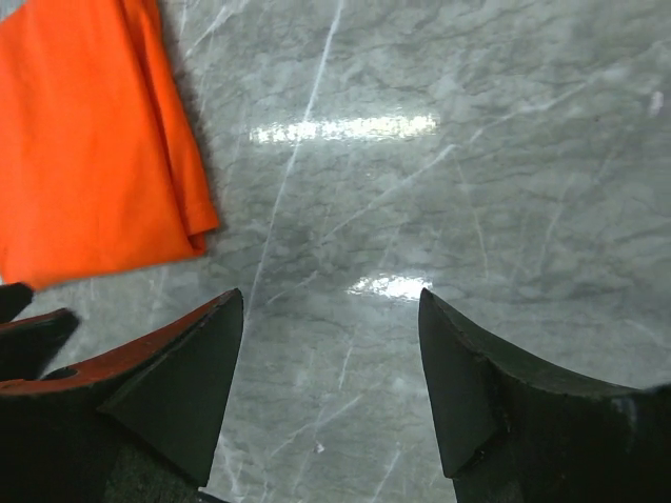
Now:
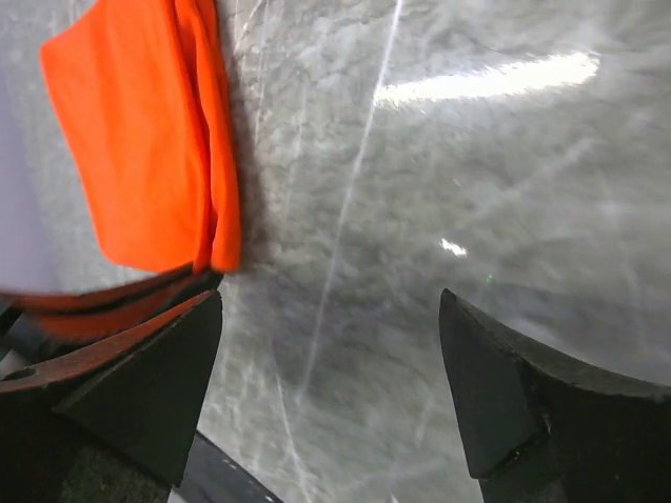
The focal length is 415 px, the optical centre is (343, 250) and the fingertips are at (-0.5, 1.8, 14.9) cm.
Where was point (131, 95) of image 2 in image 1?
[56, 98]
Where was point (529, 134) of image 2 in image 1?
[416, 141]
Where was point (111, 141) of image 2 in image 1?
[31, 145]
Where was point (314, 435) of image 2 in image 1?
[242, 410]
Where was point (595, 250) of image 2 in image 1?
[458, 216]
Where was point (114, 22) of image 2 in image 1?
[40, 28]
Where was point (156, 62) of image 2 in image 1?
[96, 58]
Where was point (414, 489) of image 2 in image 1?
[337, 430]
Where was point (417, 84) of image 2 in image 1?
[339, 106]
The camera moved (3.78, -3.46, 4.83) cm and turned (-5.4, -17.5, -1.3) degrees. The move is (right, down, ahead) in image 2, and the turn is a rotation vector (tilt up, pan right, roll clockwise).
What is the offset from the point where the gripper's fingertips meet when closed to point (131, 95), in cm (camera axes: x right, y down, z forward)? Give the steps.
Same point in image 1: (56, 98)
Lens distortion: small
Without the rotation = (56, 98) rotated by (5.4, 17.5, 1.3) degrees = (212, 73)
Shift in x = 212 − 131 = 81 px
Pixels from centre = 212 − 343 = -131 px
Depth = (focal length × move right − pixels from centre × move ahead) ÷ shift = (415 × 3.78 − (-131) × 4.83) ÷ 81 = (1568.7 − (-632.73)) ÷ 81 = 2201.43 ÷ 81 = 27.2 cm
Right of the camera ≈ -14.1 cm
Down from the camera ≈ -10.4 cm
From the fingertips = (right, down, depth) − fingertips = (-14.1, -10.4, 27.2) − (-0.5, 1.8, 14.9) = (-13.6, -12.2, 12.3) cm
Between the fingers? no
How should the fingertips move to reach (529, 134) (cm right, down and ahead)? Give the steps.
Same point in image 1: (416, 141)
Lens distortion: small
Without the rotation = (416, 141) rotated by (5.4, 17.5, 1.3) degrees = (567, 86)
Shift in y = 86 − 134 = -48 px
Pixels from centre = 86 − 250 = -164 px
Depth = (focal length × move down − pixels from centre × move ahead) ÷ shift = (415 × (-3.46) − (-164) × 4.83) ÷ (-48) = (-1435.9 − (-792.12)) ÷ (-48) = -643.78 ÷ (-48) = 13.4 cm
Right of the camera = (x − centre x) × depth ÷ focal length = (529 − 343) × 13.4 ÷ 415 = 6.0 cm
Down from the camera = (y − centre y) × depth ÷ focal length = (134 − 250) × 13.4 ÷ 415 = -3.7 cm
From the fingertips = (right, down, depth) − fingertips = (6.0, -3.7, 13.4) − (-0.5, 1.8, 14.9) = (6.5, -5.5, -1.5) cm
Between the fingers? no
